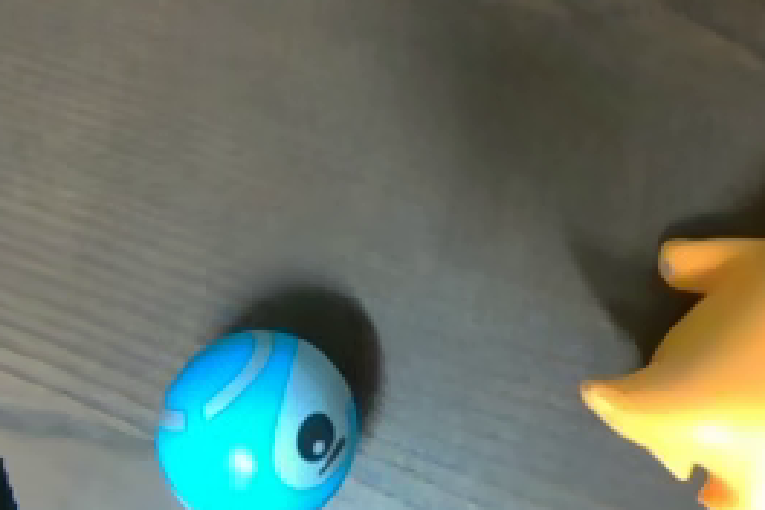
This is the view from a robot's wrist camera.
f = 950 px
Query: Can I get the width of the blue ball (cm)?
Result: 5.6 cm
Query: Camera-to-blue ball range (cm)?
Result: 26.1 cm
